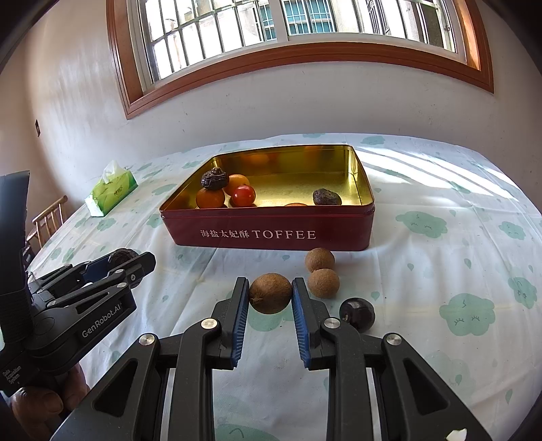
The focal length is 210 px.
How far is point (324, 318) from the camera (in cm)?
8.4
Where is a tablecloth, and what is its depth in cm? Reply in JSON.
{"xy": [440, 204], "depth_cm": 21.7}
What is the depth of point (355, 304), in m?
0.13
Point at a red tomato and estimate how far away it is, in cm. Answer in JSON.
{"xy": [243, 196], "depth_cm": 26.9}
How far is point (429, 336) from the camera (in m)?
0.11
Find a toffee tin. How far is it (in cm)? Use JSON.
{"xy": [271, 234], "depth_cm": 20.0}
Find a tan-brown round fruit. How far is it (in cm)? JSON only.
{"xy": [270, 293], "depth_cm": 10.9}
